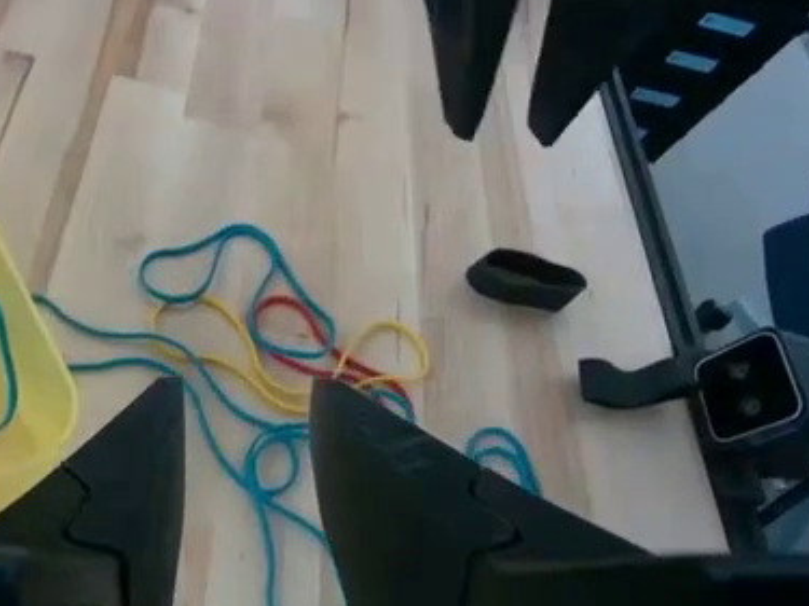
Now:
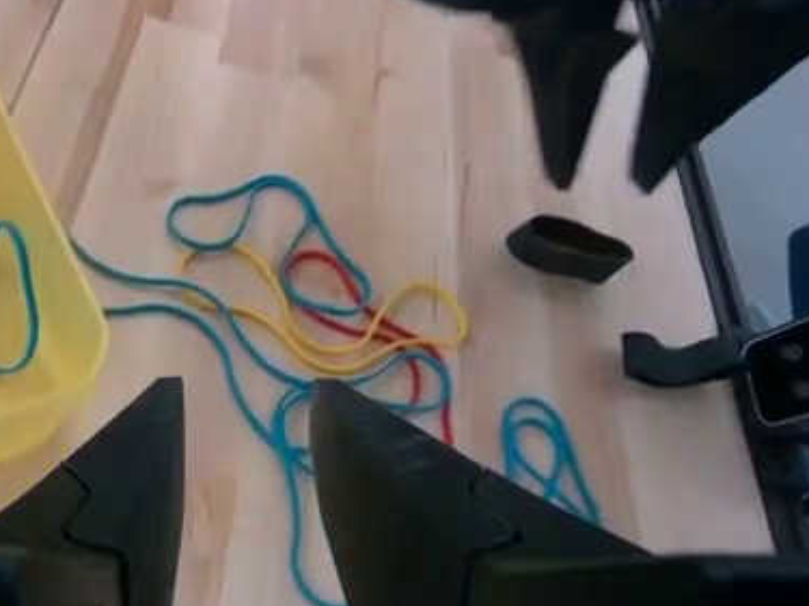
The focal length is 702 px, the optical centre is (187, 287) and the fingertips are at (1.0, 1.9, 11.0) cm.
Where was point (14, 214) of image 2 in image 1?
out of view
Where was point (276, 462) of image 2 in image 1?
[249, 504]
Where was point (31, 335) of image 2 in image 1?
[10, 396]
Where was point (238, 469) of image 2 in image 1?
[213, 514]
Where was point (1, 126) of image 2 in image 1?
out of view
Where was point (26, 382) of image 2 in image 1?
[8, 441]
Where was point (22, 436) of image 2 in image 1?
[2, 496]
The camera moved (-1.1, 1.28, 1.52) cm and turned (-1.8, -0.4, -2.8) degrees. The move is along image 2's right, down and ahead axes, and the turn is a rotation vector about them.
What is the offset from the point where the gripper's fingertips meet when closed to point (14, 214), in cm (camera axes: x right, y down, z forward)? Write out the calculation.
Match in image 1: out of view, so can't triangulate
Depth by eye ≈ 25.8 cm
Right of the camera = (x - centre x) * depth / focal length = (14 - 187) * 25.8 / 702 = -6.4 cm
Down from the camera = (y - centre y) * depth / focal length = (214 - 287) * 25.8 / 702 = -2.7 cm
Offset = (right, down, depth) - fingertips = (-6.4, -2.7, 25.8) - (1.0, 1.9, 11.0) = (-7.4, -4.6, 14.8) cm
Would closing now pinch that exact spot? no
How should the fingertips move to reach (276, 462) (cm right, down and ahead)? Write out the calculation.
Match in image 1: (249, 504)
Lens distortion: small
With the camera's turn undone = (249, 504) rotated by (1.8, 0.4, 2.8) degrees = (243, 483)
Disparity in x = 243 - 276 = -33 px
Pixels from centre = 243 - 187 = 56 px
Depth = (focal length * move right - pixels from centre * move ahead) / disparity = (702 * (-1.1) - 56 * 1.52) / (-33) = (-772.2 - 85.12) / (-33) = -857.32 / (-33) = 26.0 cm
Right of the camera = (x - centre x) * depth / focal length = (276 - 187) * 26.0 / 702 = 3.3 cm
Down from the camera = (y - centre y) * depth / focal length = (462 - 287) * 26.0 / 702 = 6.5 cm
Offset = (right, down, depth) - fingertips = (3.3, 6.5, 26.0) - (1.0, 1.9, 11.0) = (2.3, 4.6, 15.0) cm
Would closing now pinch that exact spot? no
